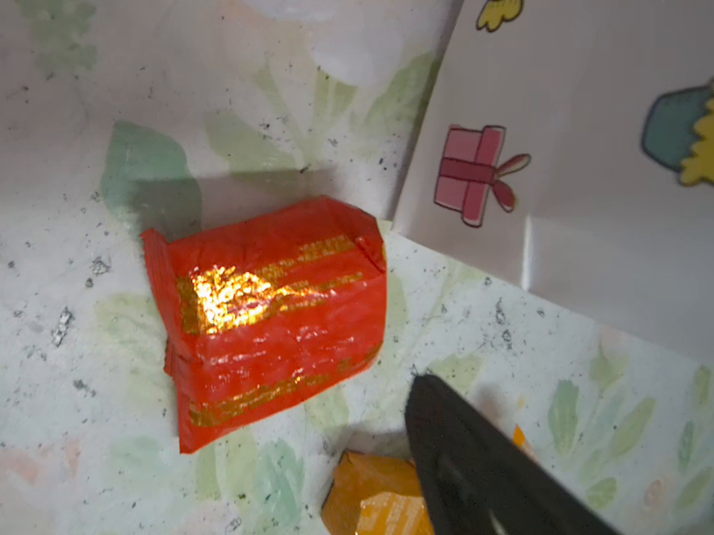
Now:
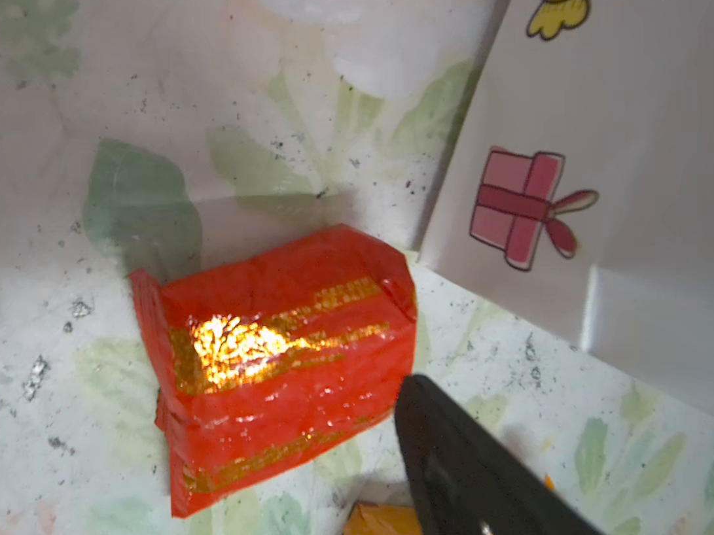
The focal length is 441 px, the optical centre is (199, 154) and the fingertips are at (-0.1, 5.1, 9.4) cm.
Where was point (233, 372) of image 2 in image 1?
[230, 314]
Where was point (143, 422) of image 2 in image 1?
[154, 369]
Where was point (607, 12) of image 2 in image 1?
[536, 6]
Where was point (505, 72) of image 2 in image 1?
[459, 61]
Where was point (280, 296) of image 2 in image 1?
[269, 250]
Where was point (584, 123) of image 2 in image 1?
[518, 98]
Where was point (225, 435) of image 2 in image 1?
[224, 372]
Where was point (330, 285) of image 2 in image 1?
[311, 241]
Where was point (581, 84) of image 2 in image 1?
[517, 67]
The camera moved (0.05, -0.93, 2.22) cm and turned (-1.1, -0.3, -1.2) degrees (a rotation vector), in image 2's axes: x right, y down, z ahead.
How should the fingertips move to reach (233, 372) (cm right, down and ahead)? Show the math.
In image 1: (230, 314)
Lens distortion: small
With the camera's turn undone = (230, 314) rotated by (1.1, 0.3, 1.2) degrees = (229, 305)
Parallax in y = 305 - 372 = -67 px
Pixels from centre = 305 - 154 = 151 px
Depth = (focal length · move down - pixels from centre · move ahead) / parallax = (441 · (-0.93) - 151 · 2.22) / (-67) = (-410.13 - 335.22) / (-67) = -745.35 / (-67) = 11.1 cm
Right of the camera ≈ 0.9 cm
Down from the camera ≈ 5.1 cm
From the fingertips = (right, down, depth) - fingertips = (0.9, 5.1, 11.1) - (-0.1, 5.1, 9.4) = (1.0, 0.0, 1.7) cm
Would closing now pinch that exact spot? maybe
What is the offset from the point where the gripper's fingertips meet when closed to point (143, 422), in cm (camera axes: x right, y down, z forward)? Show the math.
In image 1: (154, 369)
Lens distortion: small
With the camera's turn undone = (154, 369) rotated by (1.1, 0.3, 1.2) degrees = (152, 358)
Parallax in y = 358 - 422 = -64 px
Pixels from centre = 358 - 154 = 204 px
Depth = (focal length · move down - pixels from centre · move ahead) / parallax = (441 · (-0.93) - 204 · 2.22) / (-64) = (-410.13 - 452.88) / (-64) = -863.01 / (-64) = 13.5 cm
Right of the camera ≈ -1.7 cm
Down from the camera ≈ 7.7 cm
From the fingertips = (right, down, depth) - fingertips = (-1.7, 7.7, 13.5) - (-0.1, 5.1, 9.4) = (-1.6, 2.6, 4.1) cm
Would closing now pinch that exact spot? no
